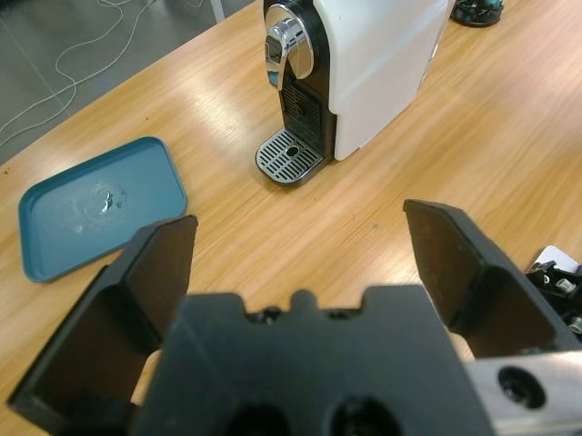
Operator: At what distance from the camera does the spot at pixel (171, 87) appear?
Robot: about 0.49 m
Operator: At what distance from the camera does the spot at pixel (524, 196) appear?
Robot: about 0.36 m
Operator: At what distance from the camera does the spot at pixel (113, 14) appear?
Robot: about 1.88 m
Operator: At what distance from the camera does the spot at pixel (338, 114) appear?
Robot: about 0.31 m
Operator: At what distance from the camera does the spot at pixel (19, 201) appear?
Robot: about 0.42 m
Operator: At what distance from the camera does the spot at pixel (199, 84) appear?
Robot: about 0.49 m
